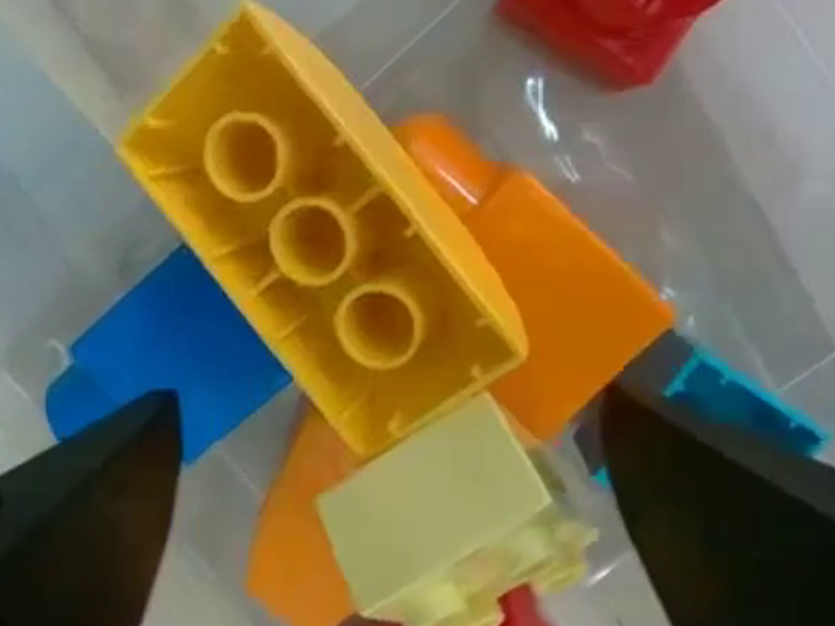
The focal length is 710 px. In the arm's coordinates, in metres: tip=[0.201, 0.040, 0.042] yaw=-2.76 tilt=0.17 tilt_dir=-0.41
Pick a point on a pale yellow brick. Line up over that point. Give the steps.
Pale yellow brick: at (452, 518)
Going straight down, the gripper lands at: (410, 424)
Error right in the image ≈ 0.007 m
Error up in the image ≈ -0.012 m
Image right, in the arm's axes = (cos(yaw), sin(yaw)) = (cos(-2.76), sin(-2.76)) = (-0.928, -0.372)
Image up, in the arm's axes = (-sin(yaw), cos(yaw)) = (0.372, -0.928)
Move = error right × image right + error up × image up = 0.007 × (-0.928, -0.372) + (-0.012) × (0.372, -0.928) = (-0.011, 0.009) m
Goal = tip + move = (0.201, 0.040) + (-0.011, 0.009) = (0.190, 0.049) m
Distance to move = √((-0.011)² + 0.009²) = 0.014 m
Lined up to begin with (within 0.02 m)? 0.014 < 0.02, so yes
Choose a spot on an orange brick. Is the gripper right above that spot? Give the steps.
Orange brick: at (552, 275)
Going straight down, the gripper lands at: (410, 424)
Error right in the image ≈ 0.023 m
Error up in the image ≈ 0.020 m
Image right, in the arm's axes = (cos(yaw), sin(yaw)) = (cos(-2.76), sin(-2.76)) = (-0.928, -0.372)
Image up, in the arm's axes = (-sin(yaw), cos(yaw)) = (0.372, -0.928)
Move = error right × image right + error up × image up = 0.023 × (-0.928, -0.372) + 0.020 × (0.372, -0.928) = (-0.014, -0.027) m
Goal = tip + move = (0.201, 0.040) + (-0.014, -0.027) = (0.187, 0.013) m
Distance to move = √((-0.014)² + (-0.027)²) = 0.030 m
Lined up (within 0.02 m)? 0.030 ≥ 0.02, so no
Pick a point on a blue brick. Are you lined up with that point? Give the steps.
Blue brick: at (179, 334)
Going straight down, the gripper lands at: (410, 424)
Error right in the image ≈ -0.042 m
Error up in the image ≈ 0.007 m
Image right, in the arm's axes = (cos(yaw), sin(yaw)) = (cos(-2.76), sin(-2.76)) = (-0.928, -0.372)
Image up, in the arm's axes = (-sin(yaw), cos(yaw)) = (0.372, -0.928)
Move = error right × image right + error up × image up = -0.042 × (-0.928, -0.372) + 0.007 × (0.372, -0.928) = (0.042, 0.009) m
Goal = tip + move = (0.201, 0.040) + (0.042, 0.009) = (0.243, 0.049) m
Distance to move = √(0.042² + 0.009²) = 0.043 m
Lined up (within 0.02 m)? 0.043 ≥ 0.02, so no
